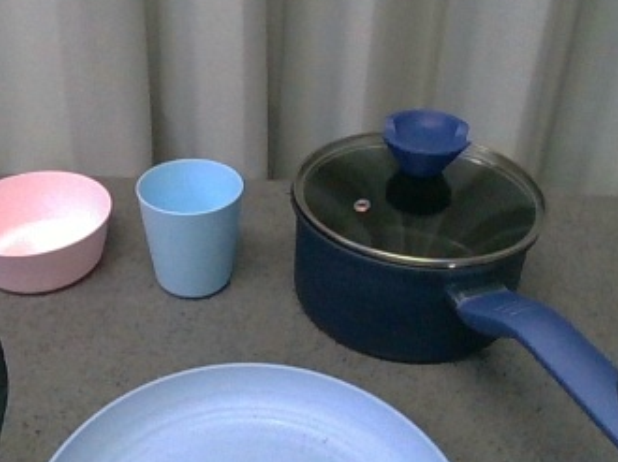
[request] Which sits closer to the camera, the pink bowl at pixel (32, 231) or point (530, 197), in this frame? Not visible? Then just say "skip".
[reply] Point (530, 197).
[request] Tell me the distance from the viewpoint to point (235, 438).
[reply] 442 millimetres.
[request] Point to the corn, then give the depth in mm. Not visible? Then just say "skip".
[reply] skip
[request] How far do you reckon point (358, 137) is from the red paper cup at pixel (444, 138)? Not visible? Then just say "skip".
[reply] skip
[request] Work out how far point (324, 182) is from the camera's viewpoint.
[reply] 540 millimetres.
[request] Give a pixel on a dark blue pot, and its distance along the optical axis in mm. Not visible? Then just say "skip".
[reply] (405, 275), 465 millimetres
